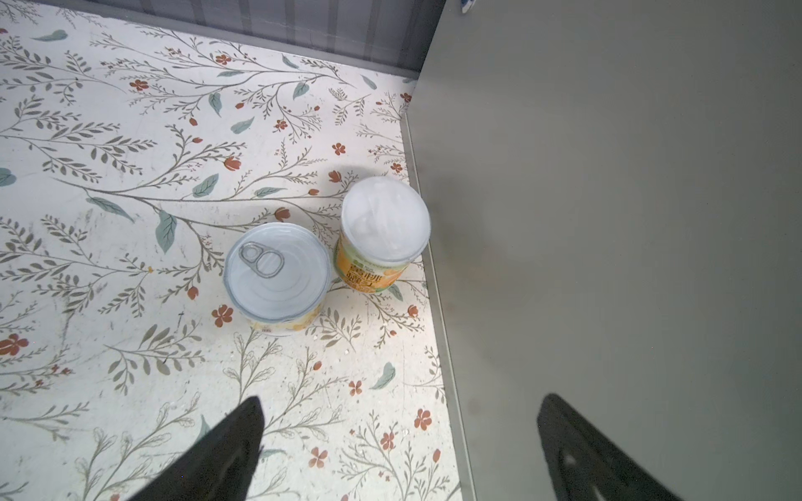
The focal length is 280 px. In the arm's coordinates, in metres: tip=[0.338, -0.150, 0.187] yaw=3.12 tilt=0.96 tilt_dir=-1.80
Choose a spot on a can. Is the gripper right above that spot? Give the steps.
Can: at (277, 275)
Where the gripper would land: (341, 407)
Offset right in the picture ≈ -0.062 m
Offset up in the picture ≈ 0.084 m
Picture right, in the arm's axes = (cos(yaw), sin(yaw)) = (cos(3.12), sin(3.12)) = (-1.000, 0.022)
Picture up, in the arm's axes = (-sin(yaw), cos(yaw)) = (-0.022, -1.000)
Move = offset right × picture right + offset up × picture up = -0.062 × (-1.000, 0.022) + 0.084 × (-0.022, -1.000) = (0.060, -0.085) m
Target = tip + move = (0.338, -0.150) + (0.060, -0.085) = (0.398, -0.235) m
Length of the move = √(0.060² + (-0.085)²) = 0.104 m
Lined up (within 0.02 m)? 0.104 ≥ 0.02, so no
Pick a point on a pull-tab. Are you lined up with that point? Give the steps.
Pull-tab: at (255, 251)
Where the gripper would land: (341, 407)
Offset right in the picture ≈ -0.080 m
Offset up in the picture ≈ 0.100 m
Picture right, in the arm's axes = (cos(yaw), sin(yaw)) = (cos(3.12), sin(3.12)) = (-1.000, 0.022)
Picture up, in the arm's axes = (-sin(yaw), cos(yaw)) = (-0.022, -1.000)
Move = offset right × picture right + offset up × picture up = -0.080 × (-1.000, 0.022) + 0.100 × (-0.022, -1.000) = (0.078, -0.102) m
Target = tip + move = (0.338, -0.150) + (0.078, -0.102) = (0.416, -0.252) m
Length of the move = √(0.078² + (-0.102)²) = 0.128 m
Lined up (within 0.02 m)? 0.128 ≥ 0.02, so no
